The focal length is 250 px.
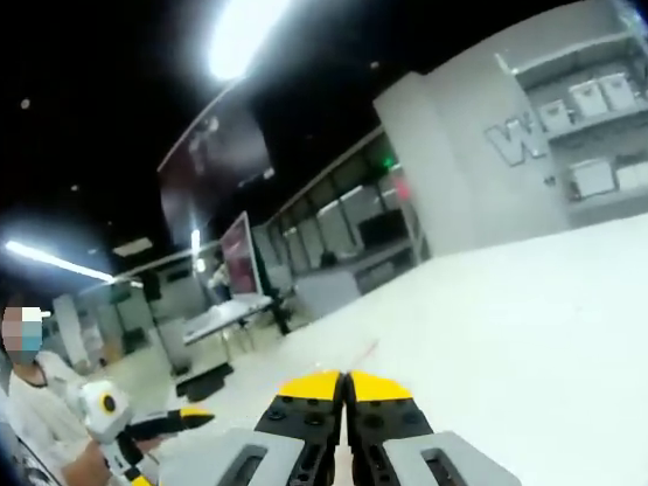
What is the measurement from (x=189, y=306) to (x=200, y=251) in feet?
3.789

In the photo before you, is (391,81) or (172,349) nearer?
(391,81)

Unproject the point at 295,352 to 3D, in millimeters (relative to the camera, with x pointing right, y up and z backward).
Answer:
(-70, -261, -552)

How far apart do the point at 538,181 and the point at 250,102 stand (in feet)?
8.542

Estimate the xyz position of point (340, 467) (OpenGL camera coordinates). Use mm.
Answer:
(12, -227, -173)

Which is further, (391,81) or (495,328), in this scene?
(391,81)

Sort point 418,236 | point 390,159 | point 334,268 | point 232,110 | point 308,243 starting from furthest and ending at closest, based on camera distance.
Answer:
point 308,243 → point 390,159 → point 418,236 → point 334,268 → point 232,110

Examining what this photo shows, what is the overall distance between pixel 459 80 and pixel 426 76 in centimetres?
44.4

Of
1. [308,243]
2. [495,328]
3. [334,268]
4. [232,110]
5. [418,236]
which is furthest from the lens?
[308,243]

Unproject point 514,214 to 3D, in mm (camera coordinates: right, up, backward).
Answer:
(1979, 335, -2020)

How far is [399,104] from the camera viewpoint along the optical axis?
2.522m

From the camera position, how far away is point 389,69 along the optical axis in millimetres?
2348

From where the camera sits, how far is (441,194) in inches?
96.10

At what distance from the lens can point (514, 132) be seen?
178.6 cm

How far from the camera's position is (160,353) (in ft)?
9.617

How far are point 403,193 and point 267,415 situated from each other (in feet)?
9.615

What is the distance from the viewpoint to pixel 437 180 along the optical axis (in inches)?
96.14

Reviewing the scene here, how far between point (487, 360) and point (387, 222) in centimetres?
327.6

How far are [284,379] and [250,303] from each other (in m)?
0.282

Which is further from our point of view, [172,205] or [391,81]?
[391,81]

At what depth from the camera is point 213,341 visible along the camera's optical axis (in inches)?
140.72

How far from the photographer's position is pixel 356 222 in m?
4.305

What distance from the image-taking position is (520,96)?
1.579 metres
